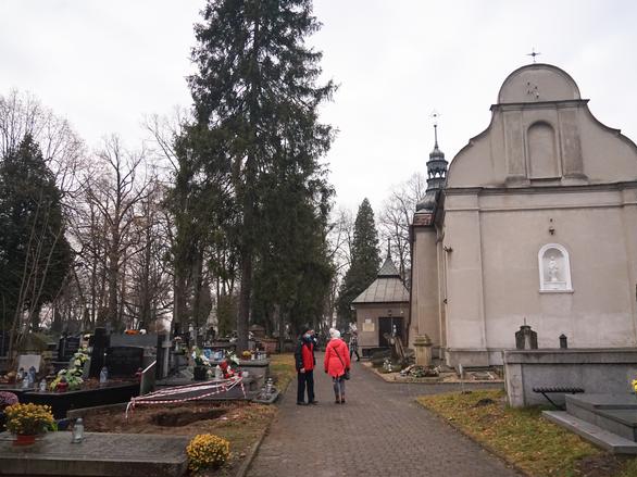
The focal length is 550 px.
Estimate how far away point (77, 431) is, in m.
6.117
